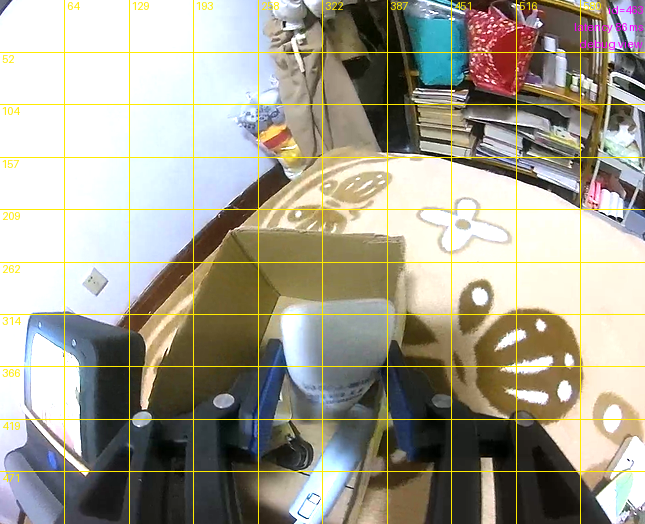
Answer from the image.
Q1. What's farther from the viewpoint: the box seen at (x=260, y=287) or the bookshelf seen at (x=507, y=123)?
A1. The bookshelf

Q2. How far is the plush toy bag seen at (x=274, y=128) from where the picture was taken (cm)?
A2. 100.4cm

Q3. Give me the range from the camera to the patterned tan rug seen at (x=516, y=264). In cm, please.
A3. 24.9cm

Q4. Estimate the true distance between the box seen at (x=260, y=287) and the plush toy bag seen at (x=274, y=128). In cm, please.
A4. 92.9cm

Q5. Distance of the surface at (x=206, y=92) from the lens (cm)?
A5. 88.3cm

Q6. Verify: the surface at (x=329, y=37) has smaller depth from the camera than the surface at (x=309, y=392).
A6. No

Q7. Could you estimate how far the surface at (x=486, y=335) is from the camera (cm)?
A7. 21.7cm

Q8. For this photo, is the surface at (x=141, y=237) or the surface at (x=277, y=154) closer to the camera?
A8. The surface at (x=141, y=237)

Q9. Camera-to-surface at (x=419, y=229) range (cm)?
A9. 31.7cm

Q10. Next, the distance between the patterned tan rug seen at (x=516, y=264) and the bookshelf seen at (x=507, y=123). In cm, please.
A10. 77.9cm

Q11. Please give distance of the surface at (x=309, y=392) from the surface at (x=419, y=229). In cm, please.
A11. 26.2cm

